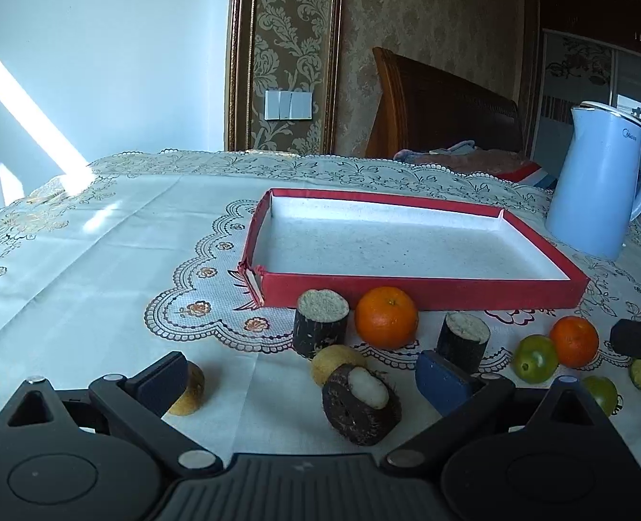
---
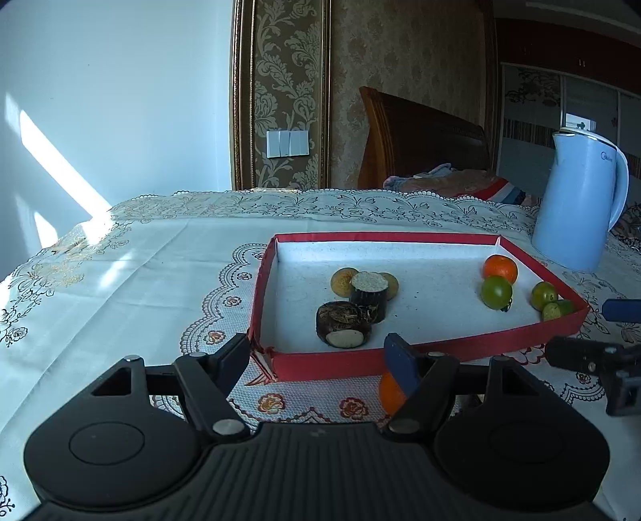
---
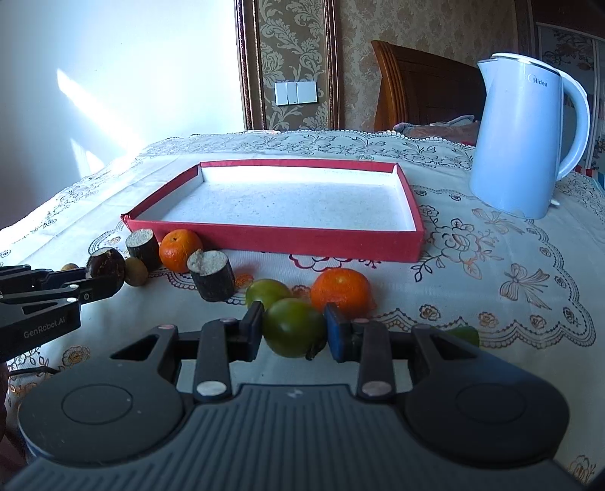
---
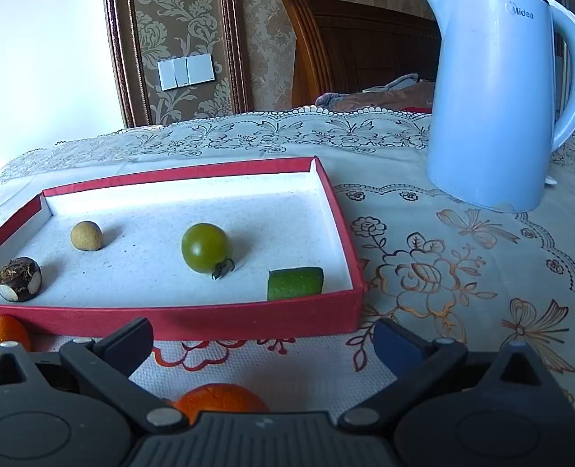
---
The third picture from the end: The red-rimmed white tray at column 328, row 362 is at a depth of 18 cm.
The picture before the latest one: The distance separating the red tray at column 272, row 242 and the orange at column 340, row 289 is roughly 10 cm.
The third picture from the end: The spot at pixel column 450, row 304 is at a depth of 28 cm.
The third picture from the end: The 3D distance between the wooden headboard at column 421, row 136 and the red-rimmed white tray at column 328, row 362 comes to 154 cm.
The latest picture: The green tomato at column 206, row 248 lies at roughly 21 cm from the camera.
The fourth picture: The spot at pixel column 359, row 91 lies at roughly 126 cm from the camera.
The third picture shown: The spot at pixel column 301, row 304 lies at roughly 13 cm from the camera.
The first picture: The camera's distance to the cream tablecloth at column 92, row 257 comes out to 30 cm.
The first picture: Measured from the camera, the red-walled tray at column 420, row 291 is 26 cm away.
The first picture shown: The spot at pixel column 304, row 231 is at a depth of 38 cm.
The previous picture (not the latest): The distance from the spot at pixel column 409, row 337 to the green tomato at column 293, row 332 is 6 cm.
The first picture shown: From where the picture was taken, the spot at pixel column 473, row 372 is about 21 cm away.
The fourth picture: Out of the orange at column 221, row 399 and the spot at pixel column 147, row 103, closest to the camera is the orange at column 221, row 399.
